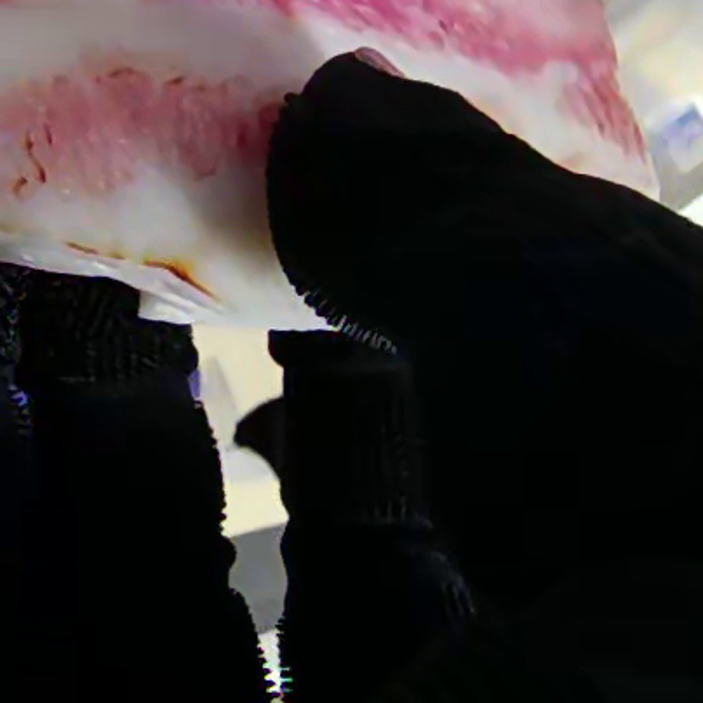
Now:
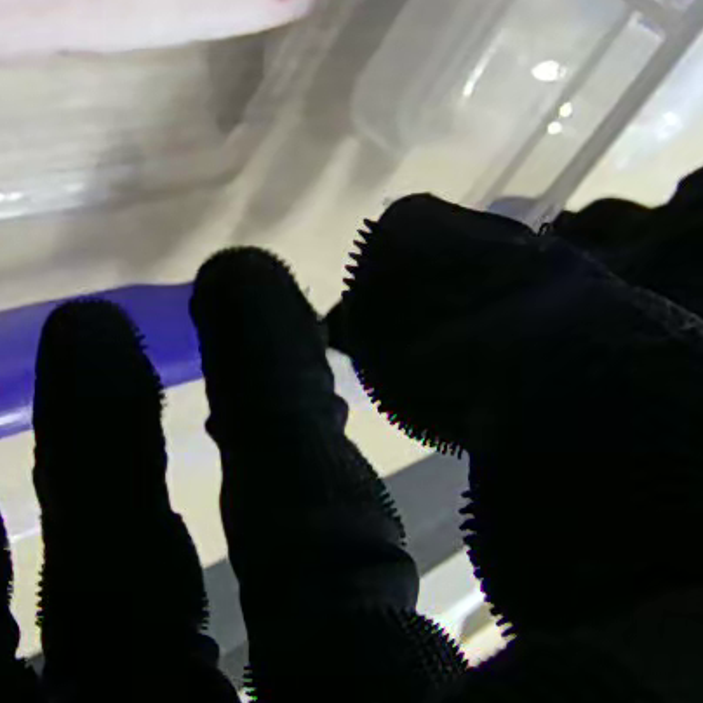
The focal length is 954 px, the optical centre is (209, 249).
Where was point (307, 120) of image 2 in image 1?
hidden
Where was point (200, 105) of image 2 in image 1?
hidden
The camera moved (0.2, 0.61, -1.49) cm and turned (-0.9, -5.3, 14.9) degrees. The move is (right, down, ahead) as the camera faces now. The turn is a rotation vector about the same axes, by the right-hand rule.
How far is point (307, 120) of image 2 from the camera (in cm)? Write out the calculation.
Same point in image 1: hidden, so can't triangulate
Estimated depth: about 25.2 cm
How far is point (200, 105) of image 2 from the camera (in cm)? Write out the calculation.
Same point in image 1: hidden, so can't triangulate
Estimated depth: about 22.1 cm
